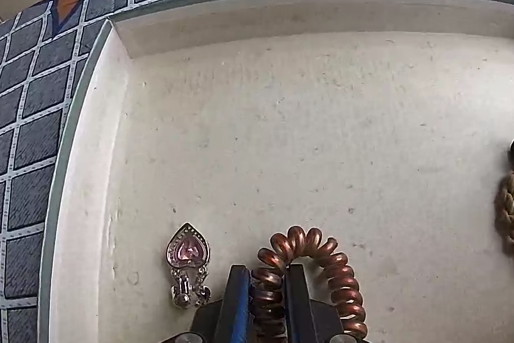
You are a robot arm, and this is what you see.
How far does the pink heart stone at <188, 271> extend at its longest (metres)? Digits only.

0.035

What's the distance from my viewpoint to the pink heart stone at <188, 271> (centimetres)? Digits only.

13.4

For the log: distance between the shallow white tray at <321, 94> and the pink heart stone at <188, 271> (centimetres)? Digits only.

10.2

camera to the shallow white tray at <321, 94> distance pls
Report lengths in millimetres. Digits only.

164

